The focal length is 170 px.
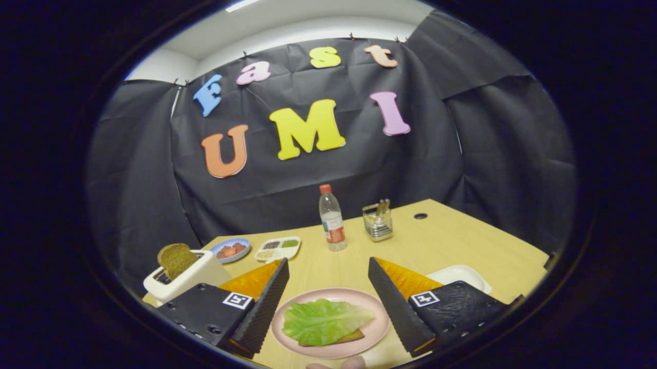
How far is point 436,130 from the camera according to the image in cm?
81.6

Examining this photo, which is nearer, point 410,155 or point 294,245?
point 294,245

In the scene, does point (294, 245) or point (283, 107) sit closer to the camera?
point (294, 245)

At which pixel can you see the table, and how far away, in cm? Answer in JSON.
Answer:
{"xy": [446, 241], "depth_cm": 35.9}

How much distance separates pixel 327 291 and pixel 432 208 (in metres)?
0.55

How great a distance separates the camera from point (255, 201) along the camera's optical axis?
83.2 cm

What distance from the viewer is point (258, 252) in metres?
0.51

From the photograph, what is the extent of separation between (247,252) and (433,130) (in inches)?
47.67

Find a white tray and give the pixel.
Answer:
[464, 274]

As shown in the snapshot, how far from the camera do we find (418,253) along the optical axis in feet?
1.18

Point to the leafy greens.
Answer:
(321, 320)

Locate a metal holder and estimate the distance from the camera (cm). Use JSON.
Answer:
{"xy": [378, 221], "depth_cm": 47.8}

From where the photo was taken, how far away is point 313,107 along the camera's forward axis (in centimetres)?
80.9

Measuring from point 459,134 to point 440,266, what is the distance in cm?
95.8

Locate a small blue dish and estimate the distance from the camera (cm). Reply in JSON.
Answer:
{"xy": [231, 249], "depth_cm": 52.0}

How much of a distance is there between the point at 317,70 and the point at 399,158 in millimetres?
794

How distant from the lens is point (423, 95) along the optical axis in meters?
0.78

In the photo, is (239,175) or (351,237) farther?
(239,175)

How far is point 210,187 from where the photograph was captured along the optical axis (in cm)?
78.4

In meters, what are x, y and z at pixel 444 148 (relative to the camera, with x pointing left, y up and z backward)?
(-0.684, 0.273, -0.826)

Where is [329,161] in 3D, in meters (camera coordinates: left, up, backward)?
(0.019, 0.153, -0.850)

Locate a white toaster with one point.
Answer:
[192, 277]

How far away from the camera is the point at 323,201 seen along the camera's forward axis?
0.47 meters
